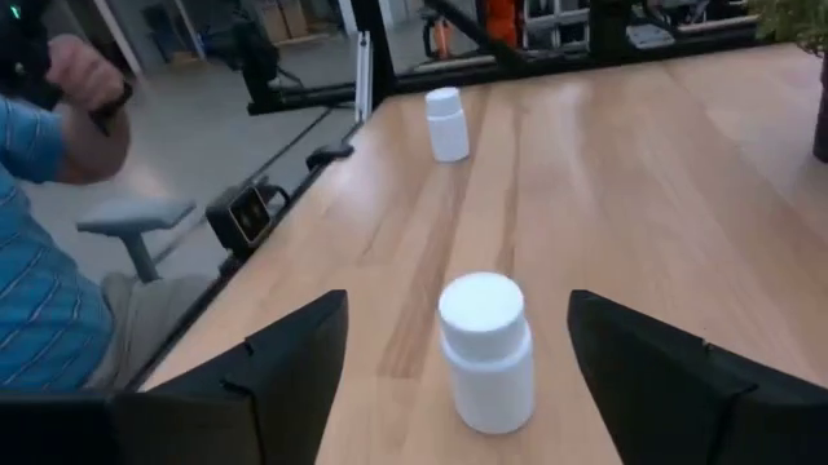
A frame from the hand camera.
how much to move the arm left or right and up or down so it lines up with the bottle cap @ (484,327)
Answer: 1.6cm right / 3.7cm down.
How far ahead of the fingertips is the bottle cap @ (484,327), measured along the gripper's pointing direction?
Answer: 4.7cm.
